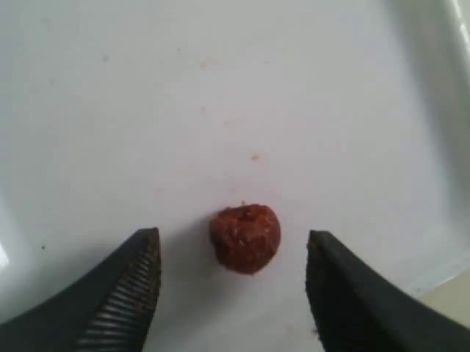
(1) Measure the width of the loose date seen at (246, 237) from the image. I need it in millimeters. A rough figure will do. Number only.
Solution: 25
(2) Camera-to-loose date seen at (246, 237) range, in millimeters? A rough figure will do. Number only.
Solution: 119
